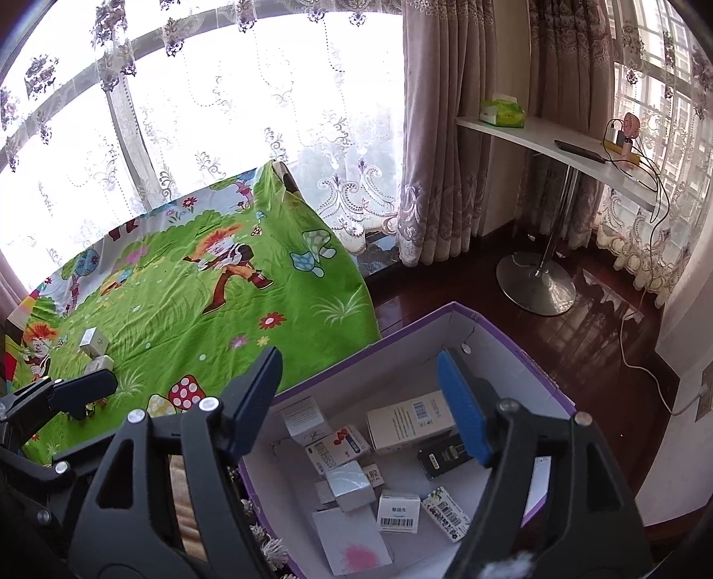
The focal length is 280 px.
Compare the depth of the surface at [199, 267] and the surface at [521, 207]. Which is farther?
The surface at [521, 207]
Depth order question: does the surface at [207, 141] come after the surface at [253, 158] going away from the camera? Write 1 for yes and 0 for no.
0
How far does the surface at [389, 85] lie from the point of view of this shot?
Roughly 30.2 inches
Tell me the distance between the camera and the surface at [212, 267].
Roughly 17.5 inches
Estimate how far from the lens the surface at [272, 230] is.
Roughly 18.2 inches
